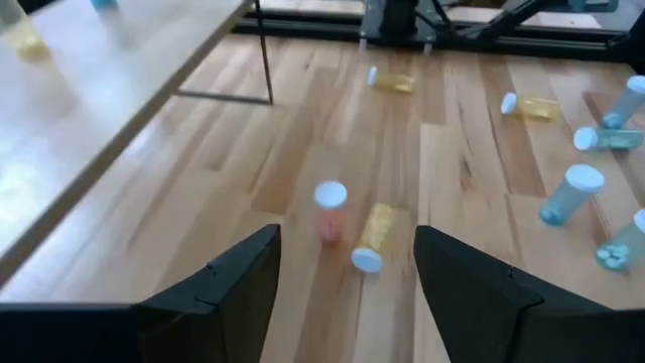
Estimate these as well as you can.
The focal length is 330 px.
Q: Suppose the yellow bottle at 531,107 were placed in the white cap at 366,258's spot. Would it appear smaller in the camera image than it does now?
A: No.
Q: If the robot exchanged the positions of the yellow bottle at 531,107 and the pink bottle at 330,195, would the pink bottle at 330,195 appear on the right or left of the yellow bottle at 531,107?
A: Right.
Q: To move the view from the pink bottle at 330,195 over to the yellow bottle at 531,107, should the frame pan left or right?
A: Right.
Q: If the items were listed from top to bottom as they appear in the image, would the white cap at 366,258 come after the yellow bottle at 531,107?
A: Yes.
